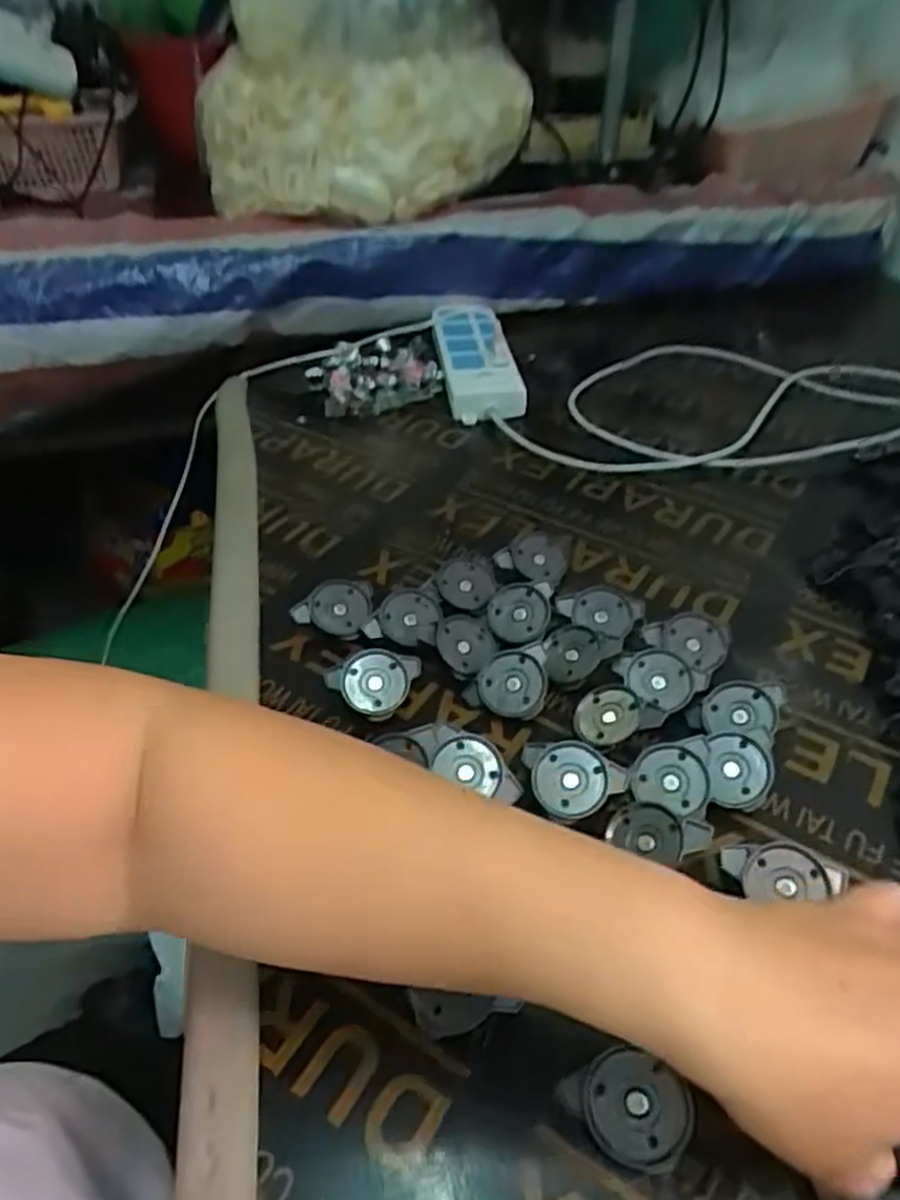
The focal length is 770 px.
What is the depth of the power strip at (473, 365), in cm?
79.6
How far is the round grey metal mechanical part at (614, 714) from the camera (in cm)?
47.9
